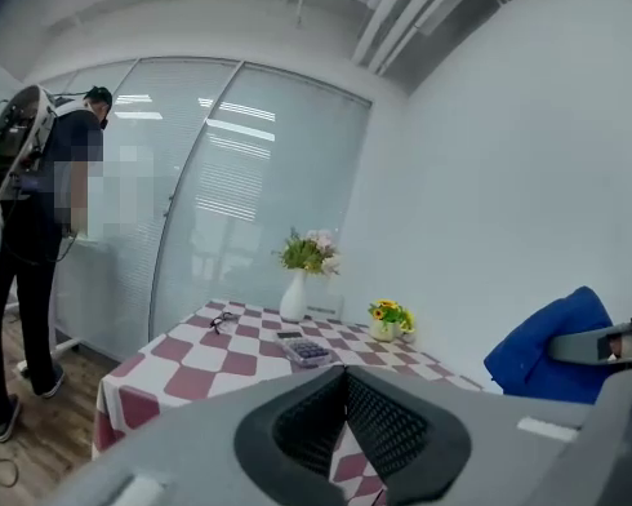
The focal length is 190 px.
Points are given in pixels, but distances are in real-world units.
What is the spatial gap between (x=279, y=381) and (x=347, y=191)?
52.01 inches

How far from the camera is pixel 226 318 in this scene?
55.8 cm

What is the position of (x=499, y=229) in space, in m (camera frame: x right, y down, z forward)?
(0.567, -0.090, 0.452)

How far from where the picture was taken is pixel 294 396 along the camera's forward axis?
0.225 ft

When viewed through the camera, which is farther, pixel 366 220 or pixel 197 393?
pixel 366 220

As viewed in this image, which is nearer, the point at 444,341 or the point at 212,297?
the point at 444,341

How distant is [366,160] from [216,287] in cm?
129.9

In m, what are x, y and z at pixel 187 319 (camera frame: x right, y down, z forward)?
(-0.356, 0.173, 0.475)

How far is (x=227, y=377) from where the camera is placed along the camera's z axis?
0.928 ft

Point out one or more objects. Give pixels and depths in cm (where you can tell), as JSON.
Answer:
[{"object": "calculator", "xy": [308, 353], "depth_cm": 39.9}, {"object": "cloth", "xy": [528, 344]}, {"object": "small flower pot", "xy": [385, 323], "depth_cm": 66.6}]

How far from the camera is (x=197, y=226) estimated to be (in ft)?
3.714

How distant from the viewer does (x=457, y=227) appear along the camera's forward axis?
63.0 cm

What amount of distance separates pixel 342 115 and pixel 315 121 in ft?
0.738

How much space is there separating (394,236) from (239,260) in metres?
0.927

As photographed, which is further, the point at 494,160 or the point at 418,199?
the point at 418,199

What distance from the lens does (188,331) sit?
0.410m

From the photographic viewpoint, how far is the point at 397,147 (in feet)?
4.355

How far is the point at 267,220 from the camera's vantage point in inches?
47.33
